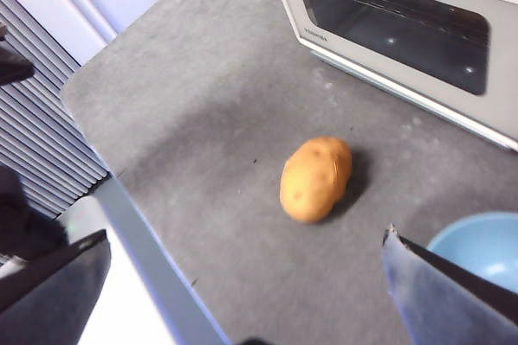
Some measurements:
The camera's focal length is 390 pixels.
**Question:** The bowl located at (483, 248) stays still: does the gripper need to go right to line up with it?
**Answer:** Yes

**Question:** Looking at the picture, would you say the bowl located at (483, 248) is left or right of the potato?
**Answer:** right

**Question:** Where is the potato vertically in the frame compared to the bowl located at (483, 248), up or down?
**Answer:** up

